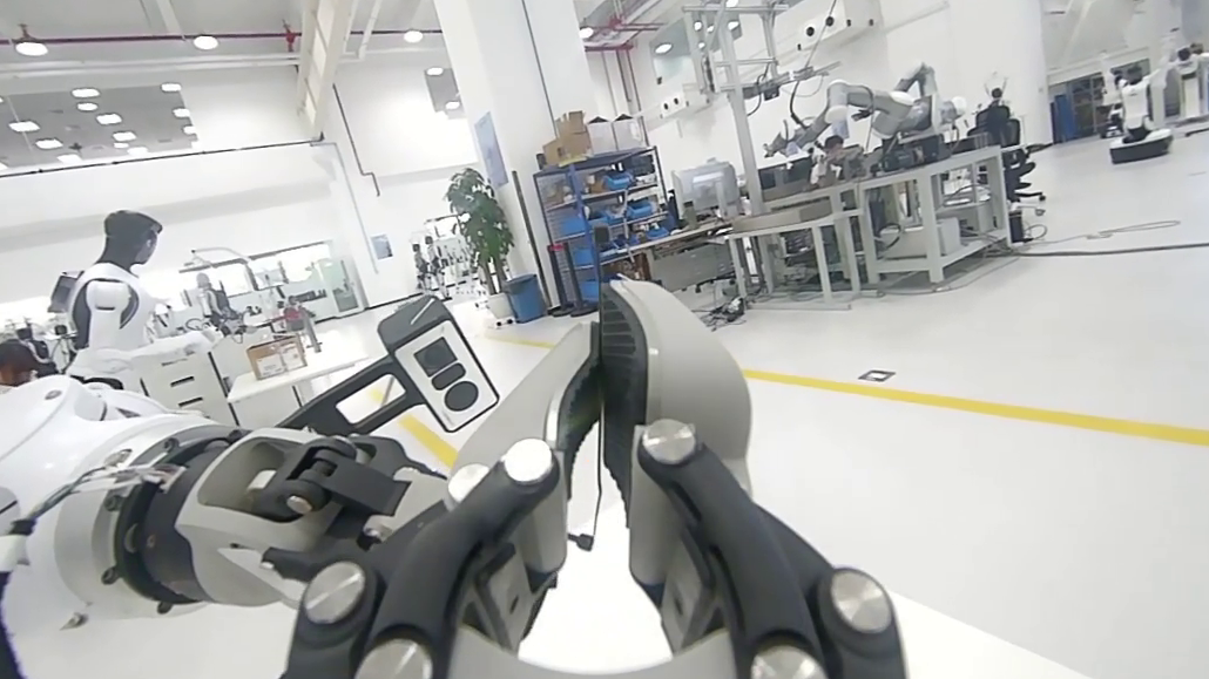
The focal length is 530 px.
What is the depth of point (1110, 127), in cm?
494.4
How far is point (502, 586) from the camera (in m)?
0.078
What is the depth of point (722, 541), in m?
0.073
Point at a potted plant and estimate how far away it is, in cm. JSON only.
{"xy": [475, 208], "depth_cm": 526.8}
